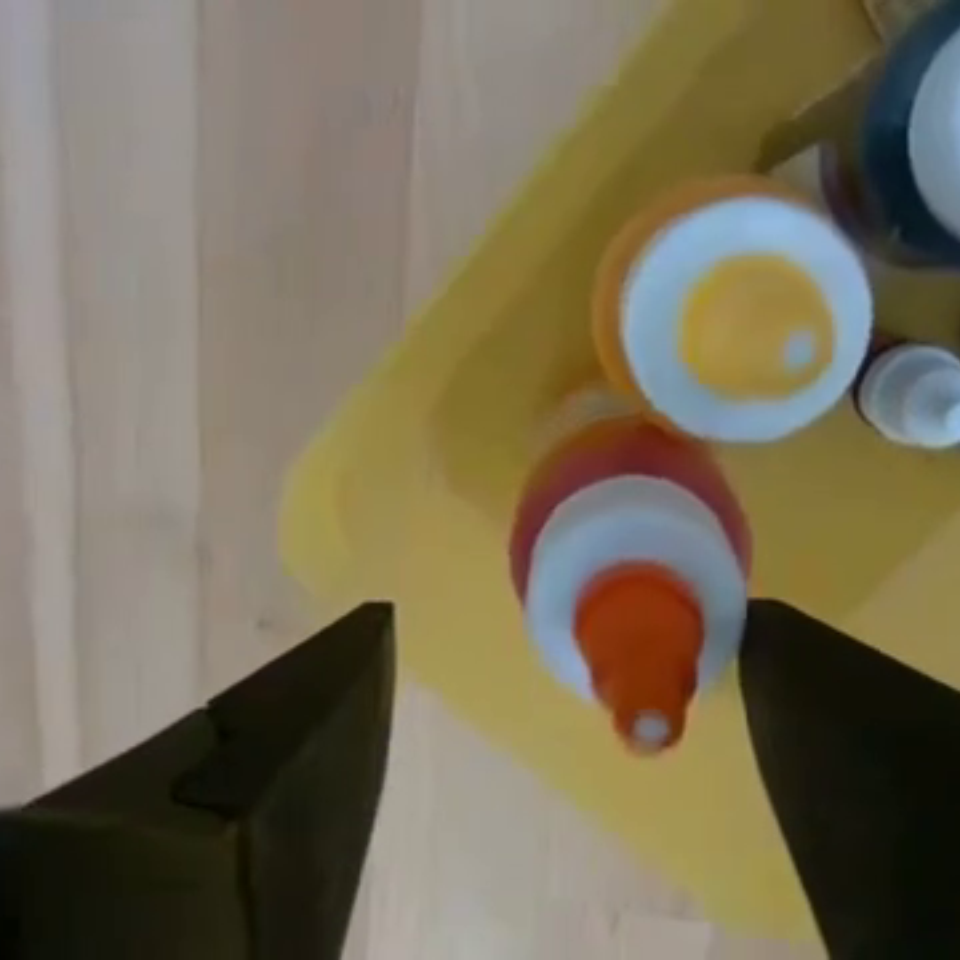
The orange-capped bottle sideways from the fingers: how far (mm)? Something like 5mm to the right.
how far away is the orange-capped bottle from the camera in this shot
Give it in mm. Roughly 101mm.
